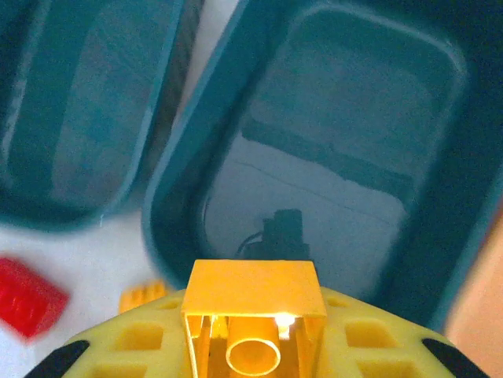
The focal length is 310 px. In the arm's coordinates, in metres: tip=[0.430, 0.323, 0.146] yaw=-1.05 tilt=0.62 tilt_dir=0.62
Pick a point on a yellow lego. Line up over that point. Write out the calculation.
Yellow lego: pixel (251, 303)
Spot straight below the gripper: (252, 306)
Offset right in the picture ≈ 0.001 m
Offset up in the picture ≈ 0.006 m
Picture right, in the arm's axes = (cos(yaw), sin(yaw)) = (cos(-1.05), sin(-1.05)) = (0.498, -0.867)
Picture up, in the arm's axes = (-sin(yaw), cos(yaw)) = (0.867, 0.498)
Move = offset right · picture right + offset up · picture up = 0.001 · (0.498, -0.867) + 0.006 · (0.867, 0.498) = (0.006, 0.002) m
Target = tip + move = (0.430, 0.323) + (0.006, 0.002) = (0.436, 0.325) m
Length of the move = √(0.006² + 0.002²) = 0.006 m
Lined up already (within 0.02 m)? 0.006 < 0.02, so yes
